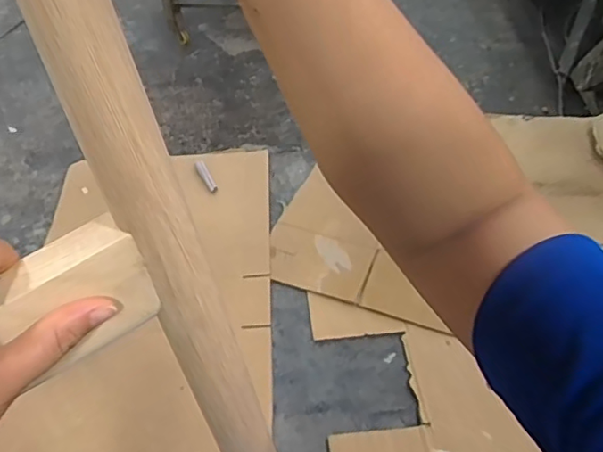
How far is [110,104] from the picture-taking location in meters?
0.227

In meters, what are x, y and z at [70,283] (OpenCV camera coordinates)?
(-0.113, 0.028, 0.262)

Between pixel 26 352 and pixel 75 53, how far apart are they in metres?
0.136

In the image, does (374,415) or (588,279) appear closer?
(588,279)

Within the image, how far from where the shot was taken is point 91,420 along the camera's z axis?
0.959m

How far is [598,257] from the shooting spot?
295 mm

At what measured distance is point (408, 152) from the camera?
0.282m

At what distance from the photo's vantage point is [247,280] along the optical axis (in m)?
1.165

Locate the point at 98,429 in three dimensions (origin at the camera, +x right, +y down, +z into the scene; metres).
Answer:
(-0.354, 0.353, 0.946)

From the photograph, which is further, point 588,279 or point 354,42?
point 588,279

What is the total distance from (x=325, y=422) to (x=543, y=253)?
752mm

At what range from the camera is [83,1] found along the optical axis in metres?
0.206

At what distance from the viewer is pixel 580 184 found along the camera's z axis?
49.75 inches

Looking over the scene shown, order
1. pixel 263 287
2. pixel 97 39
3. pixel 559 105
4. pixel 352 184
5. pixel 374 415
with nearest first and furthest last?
pixel 97 39, pixel 352 184, pixel 374 415, pixel 263 287, pixel 559 105

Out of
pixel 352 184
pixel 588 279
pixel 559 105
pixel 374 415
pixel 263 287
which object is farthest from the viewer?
pixel 559 105

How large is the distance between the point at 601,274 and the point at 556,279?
2.6cm

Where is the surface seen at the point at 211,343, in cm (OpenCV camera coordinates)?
(-5.1, 6.6, 31.0)

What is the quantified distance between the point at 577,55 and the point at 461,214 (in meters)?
2.395

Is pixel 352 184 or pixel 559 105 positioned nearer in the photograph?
pixel 352 184

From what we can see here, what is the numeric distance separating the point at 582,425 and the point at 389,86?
0.177 metres

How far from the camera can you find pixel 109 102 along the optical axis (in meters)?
0.227

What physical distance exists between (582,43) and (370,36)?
2.420 metres

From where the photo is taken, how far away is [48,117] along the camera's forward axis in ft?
8.697
